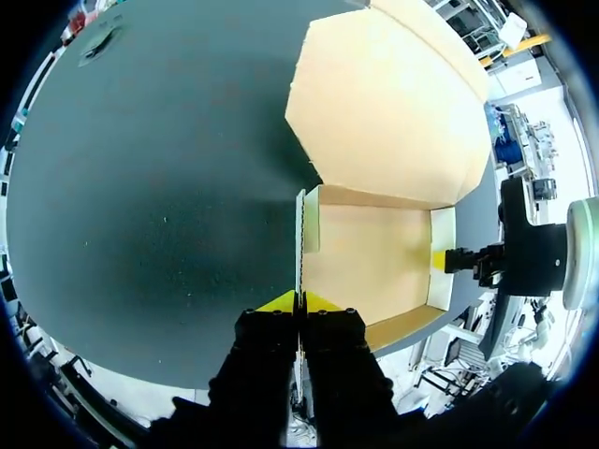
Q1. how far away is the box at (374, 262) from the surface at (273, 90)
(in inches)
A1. Approx. 8.0 inches

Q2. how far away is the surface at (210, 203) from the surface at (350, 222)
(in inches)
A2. Approx. 5.0 inches

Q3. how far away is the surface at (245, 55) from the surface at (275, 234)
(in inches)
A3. Approx. 7.8 inches

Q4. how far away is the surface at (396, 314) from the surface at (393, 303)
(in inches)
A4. Approx. 0.8 inches

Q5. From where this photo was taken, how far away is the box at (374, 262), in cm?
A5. Approx. 19.2 centimeters

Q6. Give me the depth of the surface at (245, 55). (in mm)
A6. Approx. 157 millimeters

